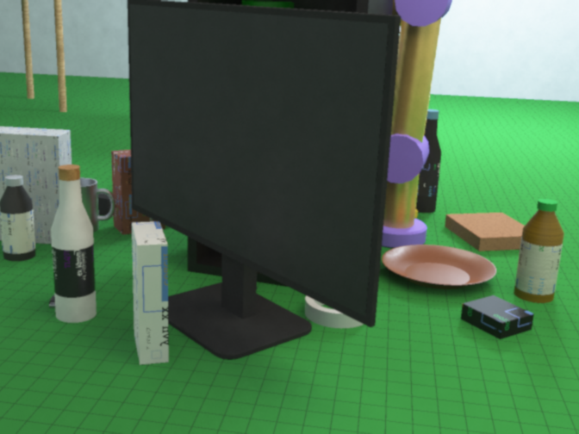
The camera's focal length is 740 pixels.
Operator: Depth reading at point (367, 77)?
1) 171 millimetres
2) 820 millimetres
3) 375 millimetres
4) 78 millimetres
Robot: 2
Operator: What's the range from the camera to the box at (486, 230)?
1) 1511 millimetres
2) 2596 millimetres
Robot: 1
Operator: Please verify whether the lens is less than 600 millimetres from point (39, 262).
1) No
2) Yes
Robot: 1
